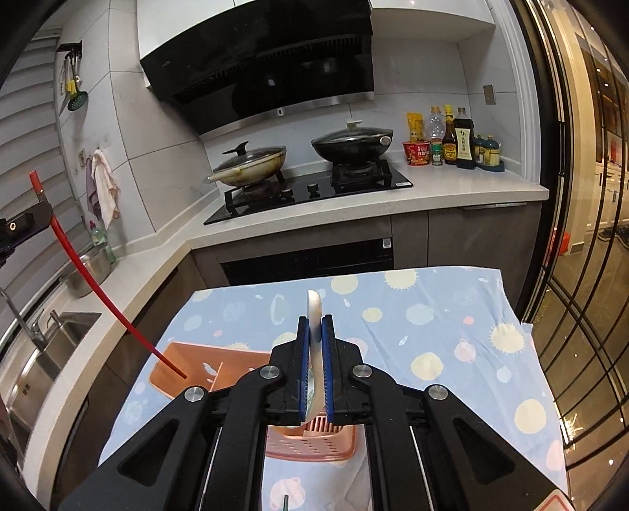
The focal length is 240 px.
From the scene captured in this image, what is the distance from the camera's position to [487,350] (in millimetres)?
276

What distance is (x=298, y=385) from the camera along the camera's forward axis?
0.076 meters

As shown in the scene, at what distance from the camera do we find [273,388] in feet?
0.240

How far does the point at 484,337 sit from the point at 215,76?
3.834 feet

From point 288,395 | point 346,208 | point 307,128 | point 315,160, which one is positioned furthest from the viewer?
point 315,160

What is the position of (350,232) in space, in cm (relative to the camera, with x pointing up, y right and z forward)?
(9.5, 10.4, 72.3)

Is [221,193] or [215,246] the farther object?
[221,193]

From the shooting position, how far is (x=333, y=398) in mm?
70

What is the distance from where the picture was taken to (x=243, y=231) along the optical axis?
73.3cm

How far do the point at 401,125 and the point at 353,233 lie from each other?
28.61 inches

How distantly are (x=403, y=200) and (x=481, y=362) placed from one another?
19.61 inches

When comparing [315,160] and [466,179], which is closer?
[466,179]

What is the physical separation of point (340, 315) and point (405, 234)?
42.5 centimetres

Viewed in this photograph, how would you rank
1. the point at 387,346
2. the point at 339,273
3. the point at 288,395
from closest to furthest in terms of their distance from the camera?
1. the point at 288,395
2. the point at 387,346
3. the point at 339,273

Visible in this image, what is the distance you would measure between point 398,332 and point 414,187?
1.779 ft

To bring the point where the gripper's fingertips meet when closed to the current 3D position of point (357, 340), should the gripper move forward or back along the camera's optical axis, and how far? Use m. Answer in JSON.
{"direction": "forward", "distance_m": 0.229}

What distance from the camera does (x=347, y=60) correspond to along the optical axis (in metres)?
0.735

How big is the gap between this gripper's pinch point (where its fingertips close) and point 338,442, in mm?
133

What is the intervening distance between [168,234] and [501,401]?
3.497 feet

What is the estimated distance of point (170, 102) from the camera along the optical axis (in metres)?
0.767

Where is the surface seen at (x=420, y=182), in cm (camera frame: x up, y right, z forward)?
(27.9, 35.7, 74.8)

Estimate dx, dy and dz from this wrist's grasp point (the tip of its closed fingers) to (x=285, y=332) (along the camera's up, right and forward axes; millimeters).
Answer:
(-79, -52, 271)

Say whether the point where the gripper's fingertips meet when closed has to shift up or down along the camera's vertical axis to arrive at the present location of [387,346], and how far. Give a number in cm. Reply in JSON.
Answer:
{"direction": "down", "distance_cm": 8.4}

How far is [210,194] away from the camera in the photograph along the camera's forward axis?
116.5 cm

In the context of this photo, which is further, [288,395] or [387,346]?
[387,346]

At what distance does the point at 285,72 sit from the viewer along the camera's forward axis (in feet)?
2.566

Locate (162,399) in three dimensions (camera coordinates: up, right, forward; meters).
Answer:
(-0.228, -0.258, 0.304)
